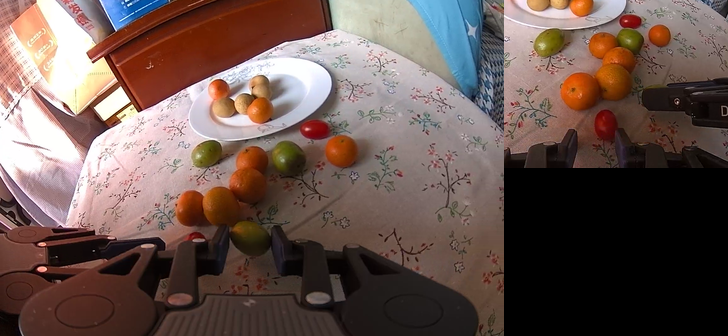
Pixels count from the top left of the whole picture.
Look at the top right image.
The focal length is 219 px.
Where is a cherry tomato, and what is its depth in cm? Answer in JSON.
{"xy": [606, 124], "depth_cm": 17.5}
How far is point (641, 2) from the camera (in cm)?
34.0
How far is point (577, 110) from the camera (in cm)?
18.6
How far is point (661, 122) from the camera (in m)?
0.203
